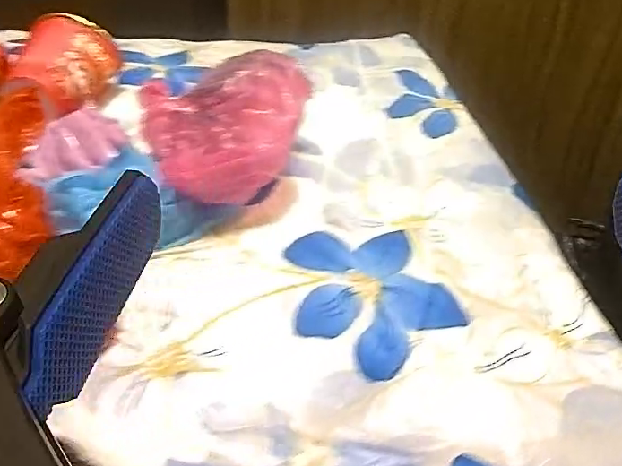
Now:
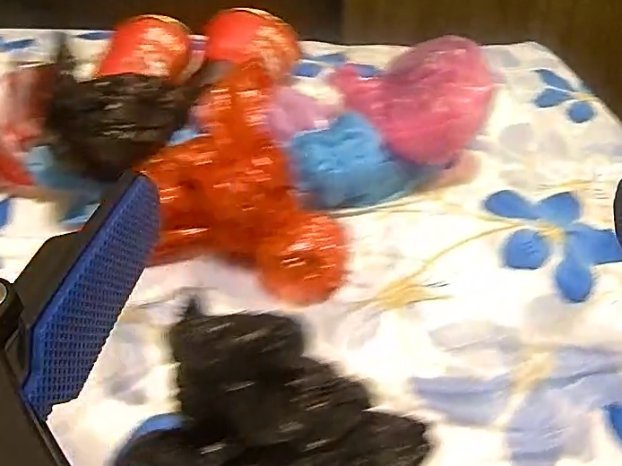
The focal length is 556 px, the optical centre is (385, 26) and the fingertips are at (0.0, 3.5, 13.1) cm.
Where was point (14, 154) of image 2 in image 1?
out of view
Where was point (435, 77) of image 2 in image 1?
[232, 102]
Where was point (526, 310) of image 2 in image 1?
[313, 390]
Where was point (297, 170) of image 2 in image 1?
[59, 217]
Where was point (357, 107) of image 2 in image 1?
[147, 137]
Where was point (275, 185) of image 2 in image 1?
[26, 239]
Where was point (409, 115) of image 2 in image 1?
[195, 150]
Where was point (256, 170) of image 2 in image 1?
[4, 223]
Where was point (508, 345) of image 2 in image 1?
[283, 433]
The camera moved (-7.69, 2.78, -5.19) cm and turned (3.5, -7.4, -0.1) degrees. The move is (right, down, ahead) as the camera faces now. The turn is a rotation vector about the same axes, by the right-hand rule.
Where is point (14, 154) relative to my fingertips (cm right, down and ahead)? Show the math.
In image 1: out of view, so can't triangulate
Estimated depth ≈ 26.7 cm
Right of the camera ≈ -21.8 cm
Down from the camera ≈ 7.5 cm
Offset = (right, down, depth) − fingertips = (-21.8, 7.5, 26.7) − (0.0, 3.5, 13.1) = (-21.8, 4.0, 13.6) cm
Is that point where the fingertips would close? no
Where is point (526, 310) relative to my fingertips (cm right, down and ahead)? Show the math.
In image 1: (313, 390)
Lens distortion: too large to triangulate
Estimated depth ≈ 24.7 cm
Right of the camera ≈ 7.1 cm
Down from the camera ≈ 14.3 cm
Offset = (right, down, depth) − fingertips = (7.1, 14.3, 24.7) − (0.0, 3.5, 13.1) = (7.1, 10.8, 11.6) cm
Is that point where the fingertips would close? no
